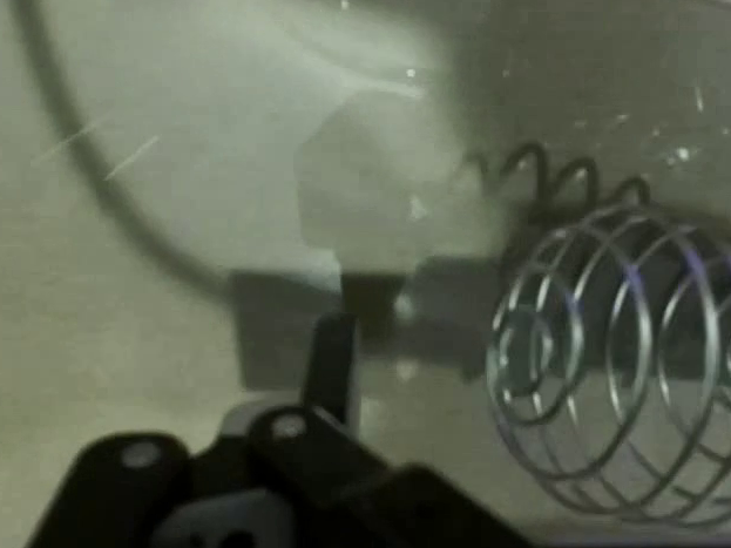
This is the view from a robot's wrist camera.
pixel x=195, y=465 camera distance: 11.6 cm
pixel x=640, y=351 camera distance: 16.0 cm
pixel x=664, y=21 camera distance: 14.0 cm
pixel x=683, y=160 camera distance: 15.0 cm
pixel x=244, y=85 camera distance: 15.5 cm
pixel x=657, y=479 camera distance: 17.3 cm
